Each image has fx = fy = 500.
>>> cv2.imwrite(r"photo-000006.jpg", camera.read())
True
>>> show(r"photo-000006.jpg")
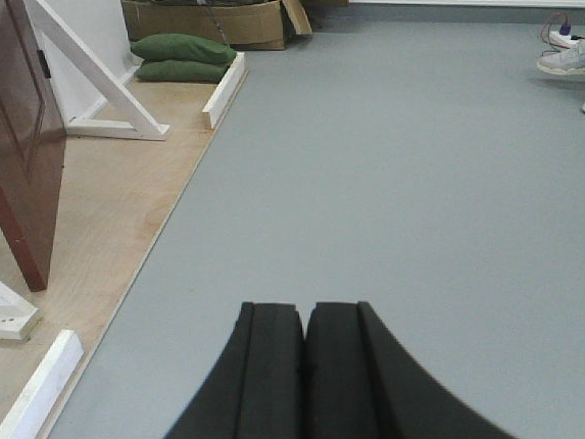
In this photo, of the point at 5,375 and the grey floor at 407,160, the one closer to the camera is the point at 5,375.
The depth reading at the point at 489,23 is three hundred two centimetres.
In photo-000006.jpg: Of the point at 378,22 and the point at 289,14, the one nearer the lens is the point at 289,14.
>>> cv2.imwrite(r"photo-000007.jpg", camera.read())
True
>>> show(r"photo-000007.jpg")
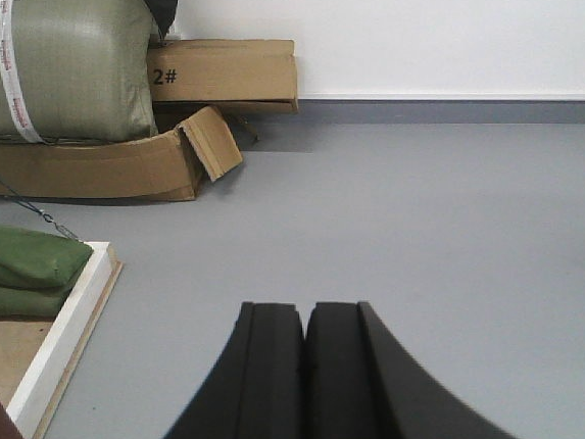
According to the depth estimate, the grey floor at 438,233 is one hundred fifty-two centimetres from the camera.
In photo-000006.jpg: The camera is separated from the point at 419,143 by one hundred ninety-three centimetres.
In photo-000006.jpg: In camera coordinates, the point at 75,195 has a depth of one hundred sixty-eight centimetres.
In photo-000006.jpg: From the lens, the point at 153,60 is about two hundred thirty-nine centimetres away.
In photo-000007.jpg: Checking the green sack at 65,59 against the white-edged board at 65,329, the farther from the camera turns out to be the green sack.
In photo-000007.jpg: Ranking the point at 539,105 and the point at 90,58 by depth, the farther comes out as the point at 539,105.
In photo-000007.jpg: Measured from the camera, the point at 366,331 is twelve centimetres away.
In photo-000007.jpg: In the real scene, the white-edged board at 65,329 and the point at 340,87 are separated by one hundred thirty-six centimetres, point to point.
